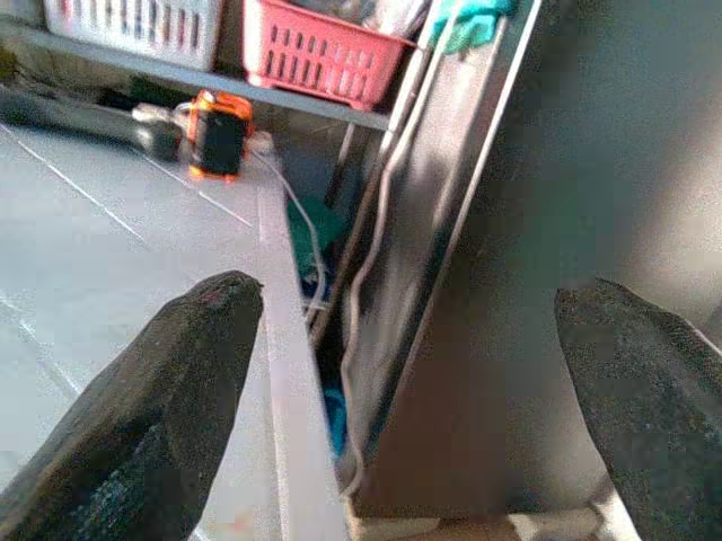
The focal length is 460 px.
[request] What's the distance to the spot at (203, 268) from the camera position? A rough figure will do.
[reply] 35 centimeters
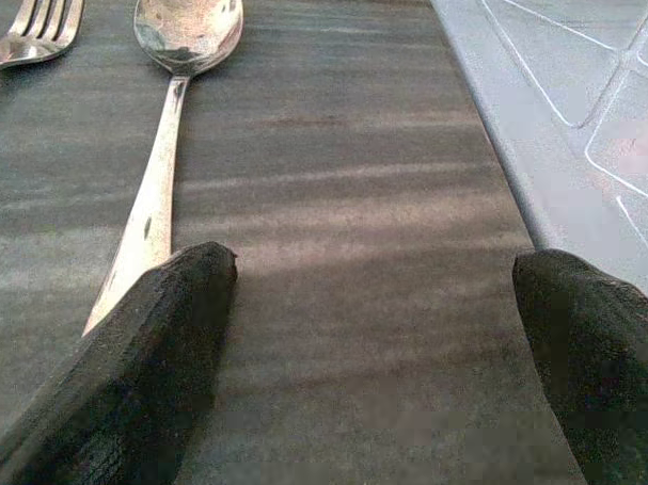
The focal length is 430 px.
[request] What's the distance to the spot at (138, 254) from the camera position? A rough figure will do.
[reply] 10 centimeters
